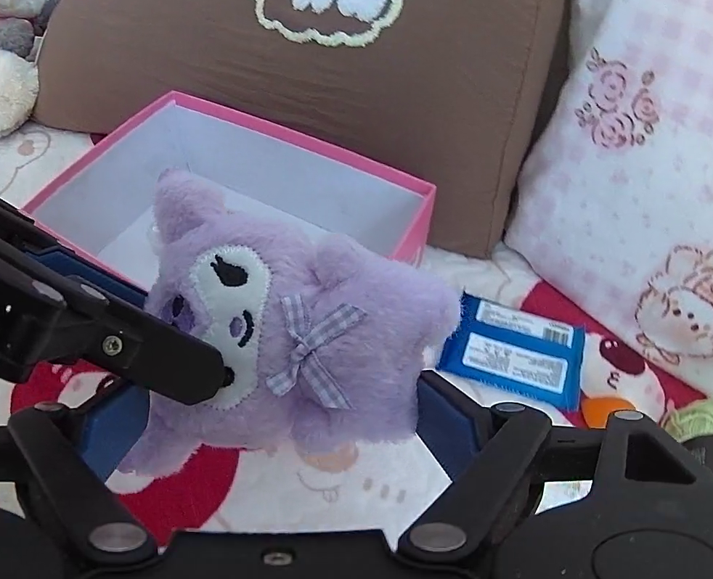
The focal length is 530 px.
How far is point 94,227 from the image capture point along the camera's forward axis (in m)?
0.480

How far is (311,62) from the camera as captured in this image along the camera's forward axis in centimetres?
46.1

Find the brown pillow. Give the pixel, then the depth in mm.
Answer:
(319, 48), 452 mm

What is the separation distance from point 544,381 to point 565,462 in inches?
14.65

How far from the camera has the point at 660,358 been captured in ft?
1.520

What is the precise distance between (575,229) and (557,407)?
15.5 cm

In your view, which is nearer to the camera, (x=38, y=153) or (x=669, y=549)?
(x=669, y=549)

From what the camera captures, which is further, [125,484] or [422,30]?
[422,30]

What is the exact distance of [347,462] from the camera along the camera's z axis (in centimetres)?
40.0

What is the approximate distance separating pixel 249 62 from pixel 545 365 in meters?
0.391

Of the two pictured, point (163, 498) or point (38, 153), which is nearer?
point (163, 498)

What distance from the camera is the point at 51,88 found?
1.906 feet

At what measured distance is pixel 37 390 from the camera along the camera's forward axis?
39.5 cm

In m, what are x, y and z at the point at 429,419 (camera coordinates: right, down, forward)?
(0.019, 0.033, 0.134)

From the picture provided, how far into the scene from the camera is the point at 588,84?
0.396 metres

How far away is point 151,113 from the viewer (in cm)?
48.4

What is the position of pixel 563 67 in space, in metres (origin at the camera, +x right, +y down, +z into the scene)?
(0.196, -0.198, 0.441)

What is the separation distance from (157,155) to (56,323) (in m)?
0.475
